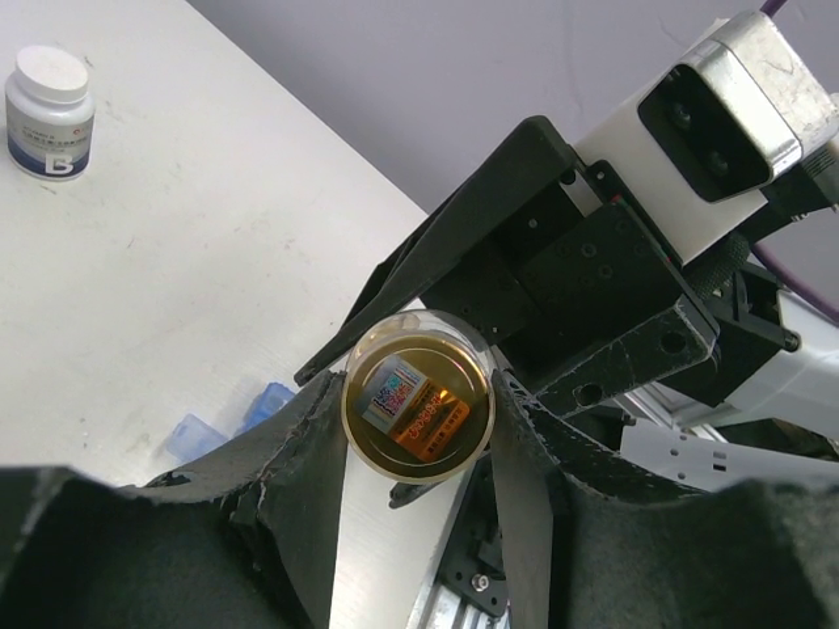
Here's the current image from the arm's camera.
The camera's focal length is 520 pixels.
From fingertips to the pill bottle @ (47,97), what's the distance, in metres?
0.35
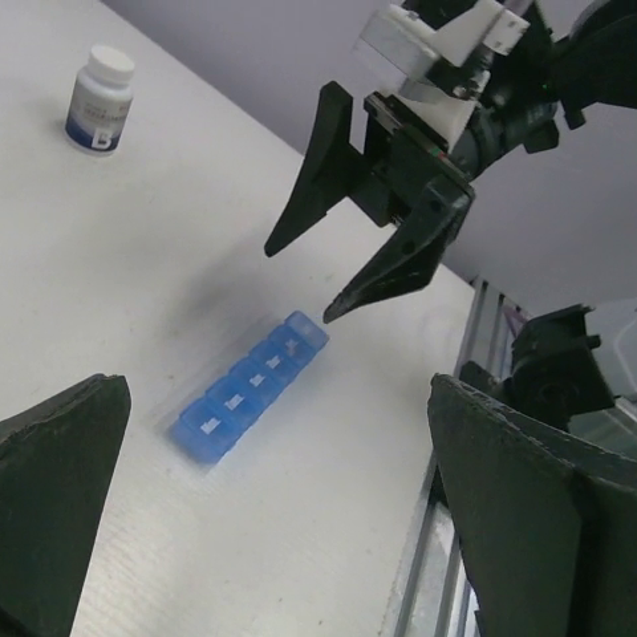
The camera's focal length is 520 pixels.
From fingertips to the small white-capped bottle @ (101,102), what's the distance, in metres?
0.41
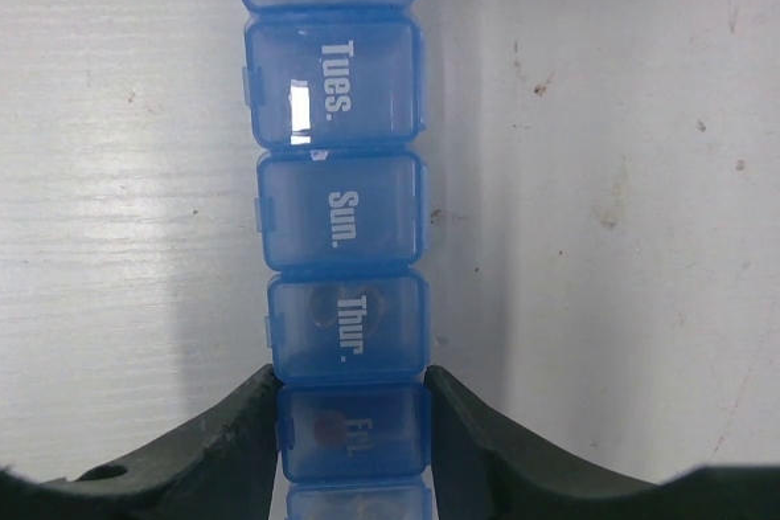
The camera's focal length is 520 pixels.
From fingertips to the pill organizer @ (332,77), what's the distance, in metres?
0.08
